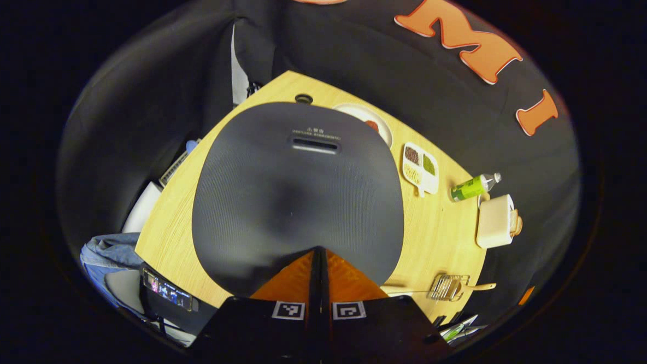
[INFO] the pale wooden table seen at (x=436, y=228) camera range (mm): 421
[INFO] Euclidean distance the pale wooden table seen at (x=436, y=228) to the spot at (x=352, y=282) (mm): 461
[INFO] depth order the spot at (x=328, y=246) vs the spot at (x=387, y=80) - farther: spot at (x=387, y=80)
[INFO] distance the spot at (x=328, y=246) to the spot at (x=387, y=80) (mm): 597
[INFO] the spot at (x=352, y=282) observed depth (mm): 96
